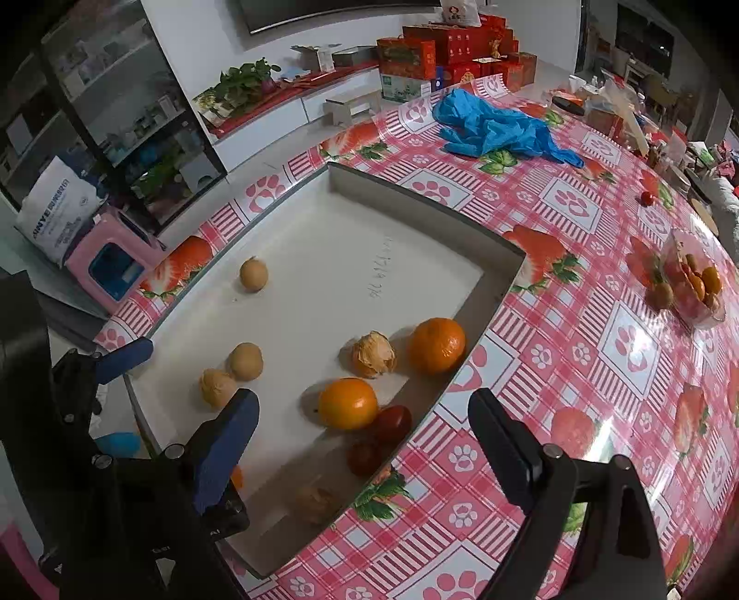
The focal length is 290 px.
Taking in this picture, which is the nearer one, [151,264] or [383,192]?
[383,192]

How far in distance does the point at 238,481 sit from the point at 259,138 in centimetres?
156.2

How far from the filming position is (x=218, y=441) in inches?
2.97

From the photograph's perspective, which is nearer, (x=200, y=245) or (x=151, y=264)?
(x=200, y=245)

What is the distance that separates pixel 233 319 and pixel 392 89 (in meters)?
1.921

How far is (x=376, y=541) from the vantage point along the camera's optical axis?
14.2cm

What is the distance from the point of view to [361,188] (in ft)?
0.836

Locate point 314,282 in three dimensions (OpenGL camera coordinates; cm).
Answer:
(-3.9, 2.7, -23.2)

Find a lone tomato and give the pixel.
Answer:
(648, 199)

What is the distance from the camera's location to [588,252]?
0.690 feet

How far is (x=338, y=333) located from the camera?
0.685 feet

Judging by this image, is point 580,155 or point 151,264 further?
point 151,264

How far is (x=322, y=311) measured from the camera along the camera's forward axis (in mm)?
219

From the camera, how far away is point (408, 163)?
295mm

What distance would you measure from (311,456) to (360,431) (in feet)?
0.123

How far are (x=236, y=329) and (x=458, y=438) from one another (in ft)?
0.630

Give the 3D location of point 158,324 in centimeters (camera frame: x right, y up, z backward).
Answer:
(-17.9, -0.8, -20.2)

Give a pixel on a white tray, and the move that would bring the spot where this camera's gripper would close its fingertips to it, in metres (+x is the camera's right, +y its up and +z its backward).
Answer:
(324, 240), offset (-0.036, 0.105, -0.122)

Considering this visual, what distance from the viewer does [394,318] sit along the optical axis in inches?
8.19
